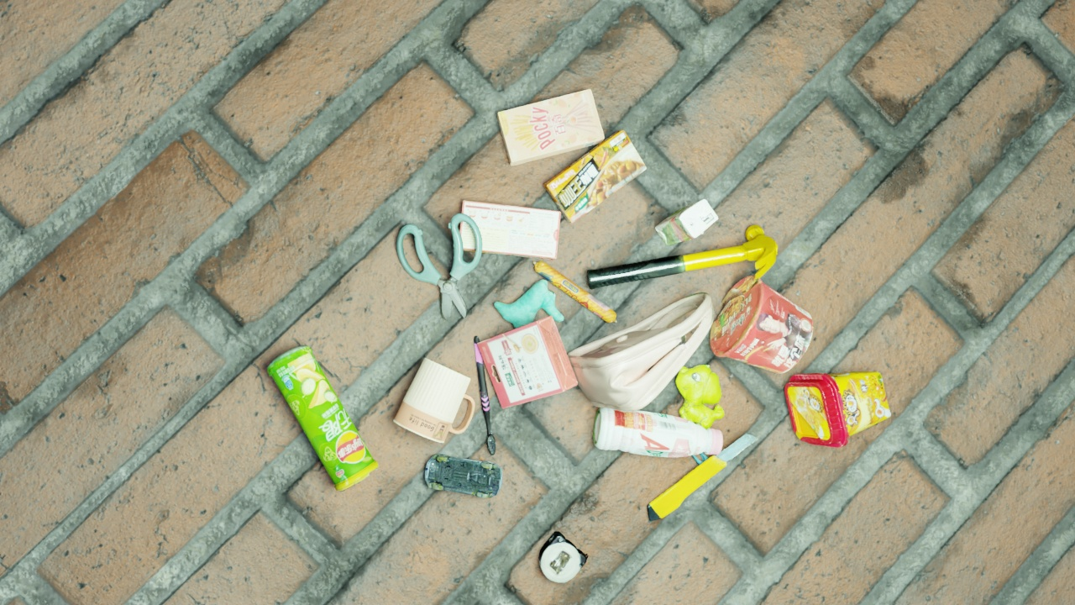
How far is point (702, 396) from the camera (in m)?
1.22
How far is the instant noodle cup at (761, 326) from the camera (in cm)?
120.3
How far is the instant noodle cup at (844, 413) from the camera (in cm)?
122.4
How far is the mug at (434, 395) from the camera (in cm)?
117.5
